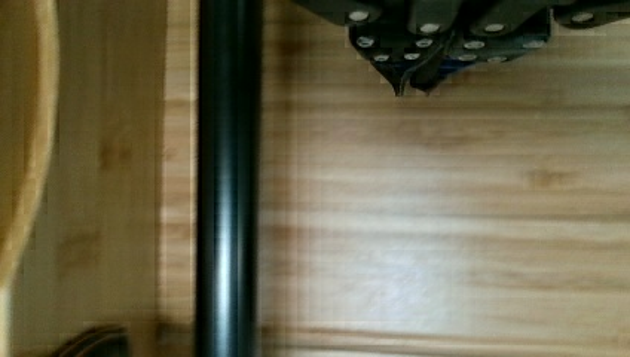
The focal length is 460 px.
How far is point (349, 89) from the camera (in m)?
0.21
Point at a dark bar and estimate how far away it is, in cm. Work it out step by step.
Position in the image: (231, 18)
Edge pixels: (198, 178), (256, 178)
Size in the image = 256 - 198 = 58 px
Real size: about 1.9 cm
Distance from the camera = focal length * real size / size in the image = 460 * 1.9 / 58 = 15.1 cm
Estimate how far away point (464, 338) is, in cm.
20.2
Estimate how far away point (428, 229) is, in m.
0.20
